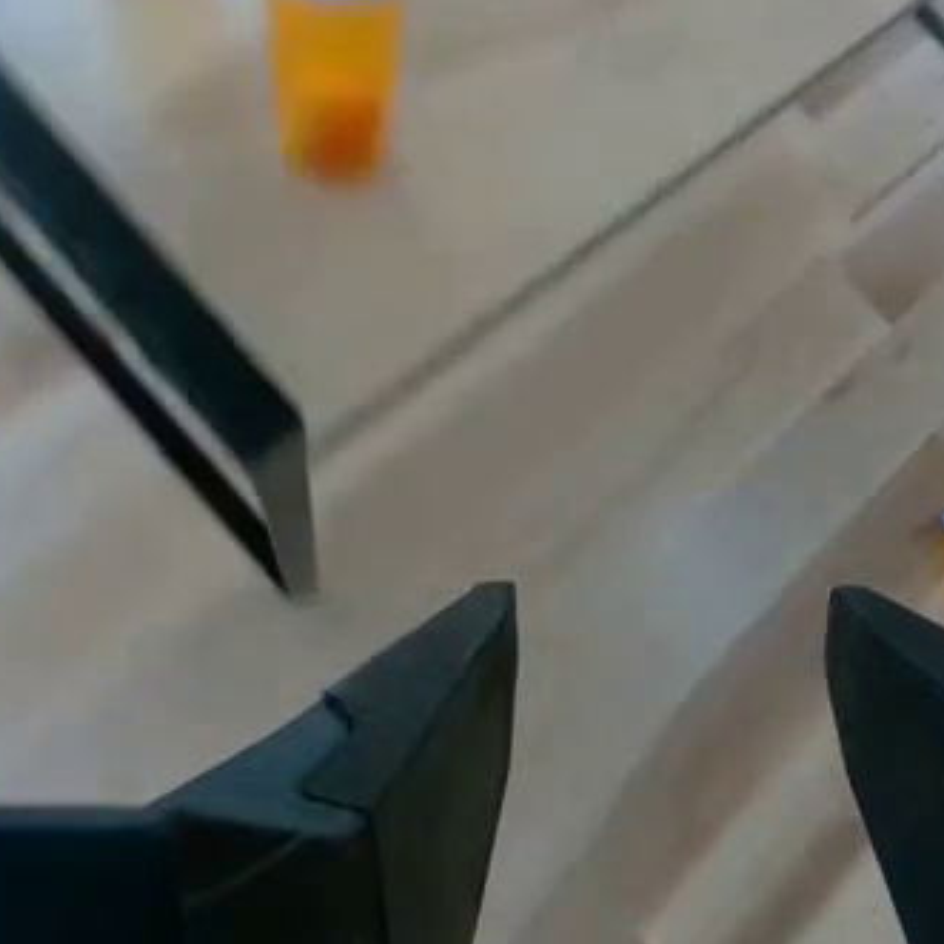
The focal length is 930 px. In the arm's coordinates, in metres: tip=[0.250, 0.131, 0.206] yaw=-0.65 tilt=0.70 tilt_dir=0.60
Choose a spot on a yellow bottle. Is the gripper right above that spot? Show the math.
Yellow bottle: at (335, 24)
Going straight down, the gripper lands at: (473, 715)
Gap right in the picture ≈ -0.049 m
Gap up in the picture ≈ 0.096 m
Picture right, in the arm's axes = (cos(yaw), sin(yaw)) = (cos(-0.65), sin(-0.65)) = (0.796, -0.605)
Picture up, in the arm's axes = (-sin(yaw), cos(yaw)) = (0.605, 0.796)
Move = gap right × picture right + gap up × picture up = -0.049 × (0.796, -0.605) + 0.096 × (0.605, 0.796) = (0.019, 0.106) m
Goal = tip + move = (0.250, 0.131) + (0.019, 0.106) = (0.269, 0.237) m
Length of the move = √(0.019² + 0.106²) = 0.108 m
Lined up (within 0.02 m)? 0.108 ≥ 0.02, so no
